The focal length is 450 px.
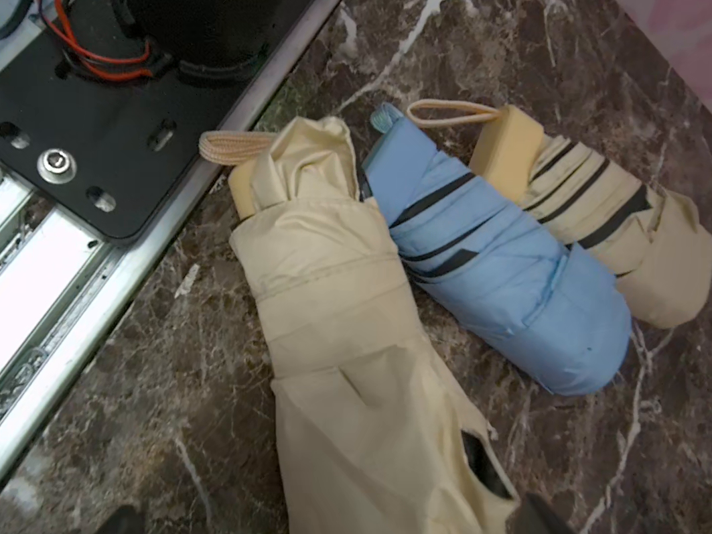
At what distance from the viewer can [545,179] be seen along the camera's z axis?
0.830 feet

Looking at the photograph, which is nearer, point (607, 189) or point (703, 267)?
point (607, 189)

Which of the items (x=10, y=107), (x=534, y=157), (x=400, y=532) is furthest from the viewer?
(x=534, y=157)

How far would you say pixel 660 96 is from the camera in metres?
0.391

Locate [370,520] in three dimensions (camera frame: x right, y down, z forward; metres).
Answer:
(0.004, 0.070, 0.132)

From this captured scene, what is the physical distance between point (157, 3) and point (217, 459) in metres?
0.162

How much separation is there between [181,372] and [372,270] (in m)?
0.085

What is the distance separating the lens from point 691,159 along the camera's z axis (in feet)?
1.297

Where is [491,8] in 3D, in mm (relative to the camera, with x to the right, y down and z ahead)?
(87, -158, 310)

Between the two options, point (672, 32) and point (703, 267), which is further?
point (672, 32)

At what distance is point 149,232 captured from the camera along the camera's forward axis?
0.178 meters

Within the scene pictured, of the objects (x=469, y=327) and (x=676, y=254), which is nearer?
(x=469, y=327)

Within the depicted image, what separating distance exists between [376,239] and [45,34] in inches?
5.72

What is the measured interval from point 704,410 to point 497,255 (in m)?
0.235

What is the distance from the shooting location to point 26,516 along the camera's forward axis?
0.141 meters

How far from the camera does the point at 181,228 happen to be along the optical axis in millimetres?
186

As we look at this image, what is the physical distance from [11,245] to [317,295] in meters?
0.115

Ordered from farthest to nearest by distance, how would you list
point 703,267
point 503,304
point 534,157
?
point 703,267 > point 534,157 > point 503,304

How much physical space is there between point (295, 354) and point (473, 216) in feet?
0.356

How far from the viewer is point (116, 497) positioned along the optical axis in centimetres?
15.4

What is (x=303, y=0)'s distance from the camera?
0.230 m

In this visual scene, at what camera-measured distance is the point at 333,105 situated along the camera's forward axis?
23.4 cm

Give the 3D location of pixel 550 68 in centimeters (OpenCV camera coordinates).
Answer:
(13.1, -12.6, 32.8)
